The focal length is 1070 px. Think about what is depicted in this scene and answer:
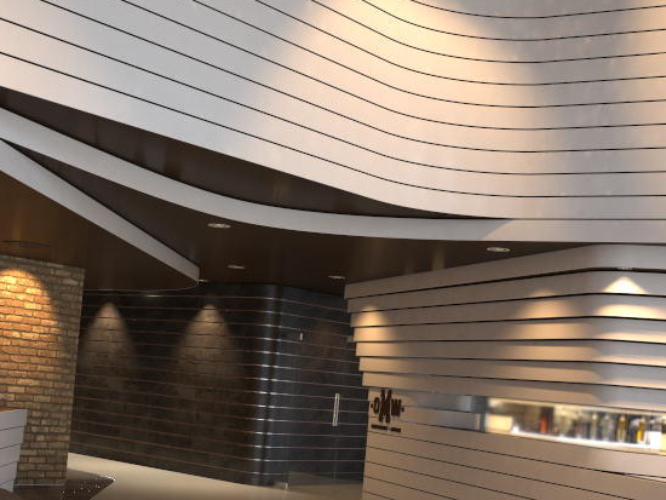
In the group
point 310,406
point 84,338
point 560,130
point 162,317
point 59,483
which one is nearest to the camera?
point 560,130

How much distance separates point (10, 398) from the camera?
11497mm

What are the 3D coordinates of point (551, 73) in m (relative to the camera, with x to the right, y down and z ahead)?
(1.72, -1.38, 8.81)

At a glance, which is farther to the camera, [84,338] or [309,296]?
[84,338]

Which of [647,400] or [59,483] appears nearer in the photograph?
[647,400]

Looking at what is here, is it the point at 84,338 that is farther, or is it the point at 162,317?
the point at 84,338

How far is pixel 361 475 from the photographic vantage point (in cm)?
1313

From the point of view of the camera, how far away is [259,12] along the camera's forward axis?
24.2 ft

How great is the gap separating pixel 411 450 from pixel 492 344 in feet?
6.76

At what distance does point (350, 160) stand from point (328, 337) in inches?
236

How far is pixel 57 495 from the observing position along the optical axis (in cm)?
1097

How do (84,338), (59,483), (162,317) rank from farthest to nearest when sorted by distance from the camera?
(84,338), (162,317), (59,483)

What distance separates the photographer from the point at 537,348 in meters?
9.66

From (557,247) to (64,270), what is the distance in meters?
5.86

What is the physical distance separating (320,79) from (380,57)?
2.51 feet

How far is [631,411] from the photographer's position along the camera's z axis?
30.4ft

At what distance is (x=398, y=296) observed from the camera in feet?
39.8

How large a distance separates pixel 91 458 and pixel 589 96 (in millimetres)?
9970

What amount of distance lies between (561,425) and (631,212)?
2527mm

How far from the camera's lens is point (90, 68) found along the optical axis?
20.5 ft

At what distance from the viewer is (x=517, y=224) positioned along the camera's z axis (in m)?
8.72

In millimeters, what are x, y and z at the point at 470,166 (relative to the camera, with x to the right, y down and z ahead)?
(1095, -658, 8806)

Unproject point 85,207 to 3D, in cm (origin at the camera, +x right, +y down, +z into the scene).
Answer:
(-186, -32, 800)
